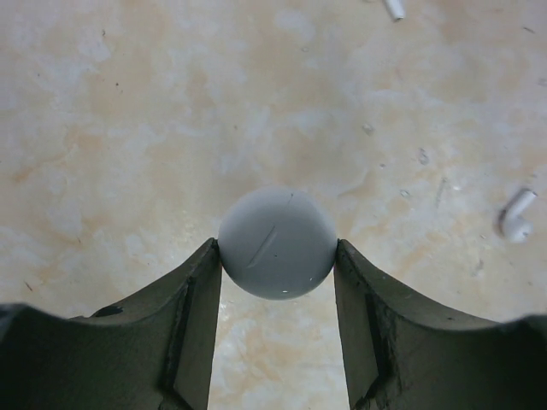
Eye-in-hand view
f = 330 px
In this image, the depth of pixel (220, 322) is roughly 0.23 meters.
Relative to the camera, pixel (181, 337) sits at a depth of 0.08 meters.
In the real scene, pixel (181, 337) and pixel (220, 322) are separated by 0.16 meters, point to point.
